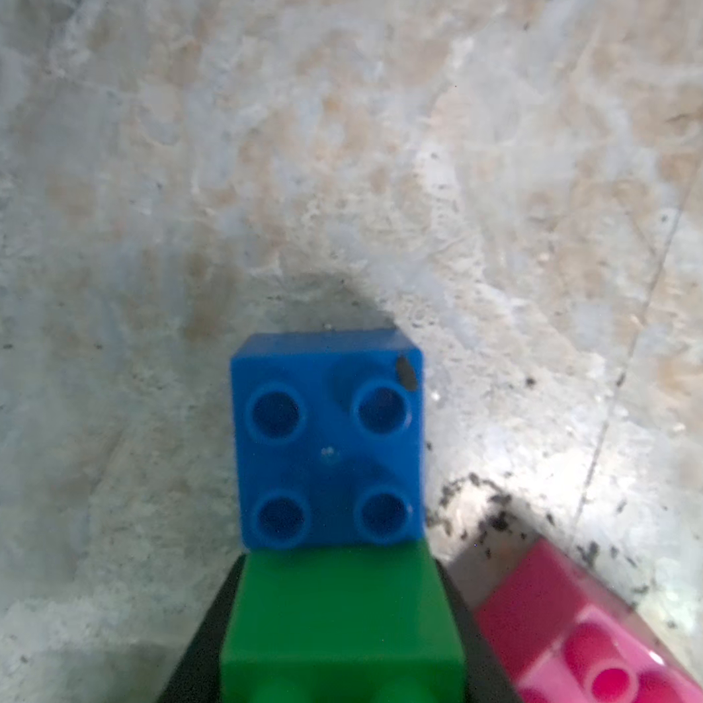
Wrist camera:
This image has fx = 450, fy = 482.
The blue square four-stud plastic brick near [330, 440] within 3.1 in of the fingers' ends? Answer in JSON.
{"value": true}
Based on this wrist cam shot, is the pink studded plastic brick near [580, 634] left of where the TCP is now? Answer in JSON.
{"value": false}
